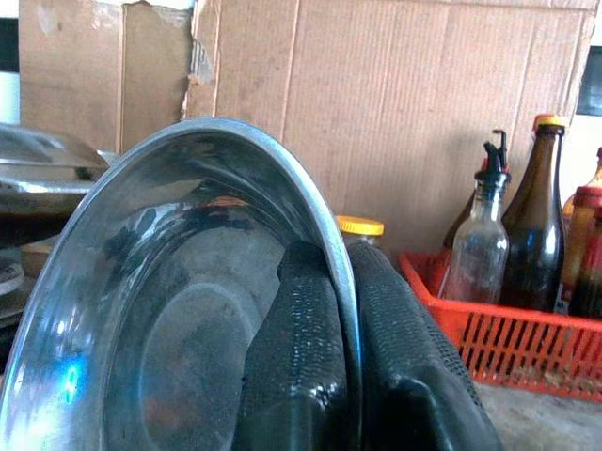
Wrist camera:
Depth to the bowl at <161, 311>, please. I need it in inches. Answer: 6.5 in
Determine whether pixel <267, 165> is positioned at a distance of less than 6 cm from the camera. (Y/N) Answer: N
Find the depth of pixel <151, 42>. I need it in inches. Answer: 22.3 in
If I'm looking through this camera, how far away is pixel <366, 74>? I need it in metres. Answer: 0.524 m
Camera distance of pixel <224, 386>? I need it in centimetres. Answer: 13.6 cm
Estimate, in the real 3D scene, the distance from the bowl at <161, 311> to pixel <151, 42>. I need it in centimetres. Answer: 53.2 cm
